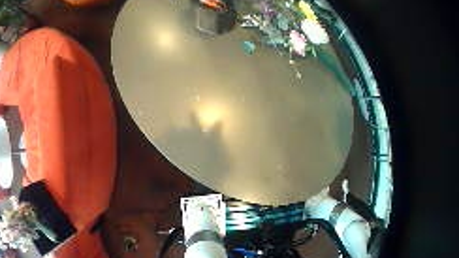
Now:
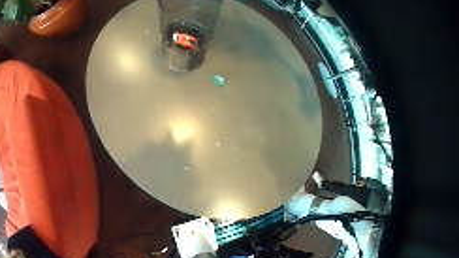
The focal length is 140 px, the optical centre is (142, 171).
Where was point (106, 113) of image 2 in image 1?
[128, 68]
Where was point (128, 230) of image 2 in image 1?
[140, 204]
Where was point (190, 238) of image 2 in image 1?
[198, 213]
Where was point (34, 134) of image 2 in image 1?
[59, 93]
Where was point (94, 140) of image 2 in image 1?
[120, 109]
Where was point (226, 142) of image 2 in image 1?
[253, 111]
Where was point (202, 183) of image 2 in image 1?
[220, 151]
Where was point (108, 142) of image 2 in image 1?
[126, 96]
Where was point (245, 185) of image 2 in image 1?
[268, 165]
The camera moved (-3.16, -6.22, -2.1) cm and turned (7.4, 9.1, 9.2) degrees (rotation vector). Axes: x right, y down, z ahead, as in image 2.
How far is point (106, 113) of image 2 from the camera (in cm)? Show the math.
Match in image 1: (128, 68)
Lens distortion: too large to triangulate
Depth ≈ 36.9 cm
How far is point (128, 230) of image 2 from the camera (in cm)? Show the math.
Match in image 1: (140, 204)
Lens distortion: small
Corrected for the turn = (140, 204) rotated by (-7.4, -9.1, -9.2) degrees = (124, 226)
Shift in x = 124 − 128 = -4 px, too small to triangulate
Depth ≈ 118.6 cm
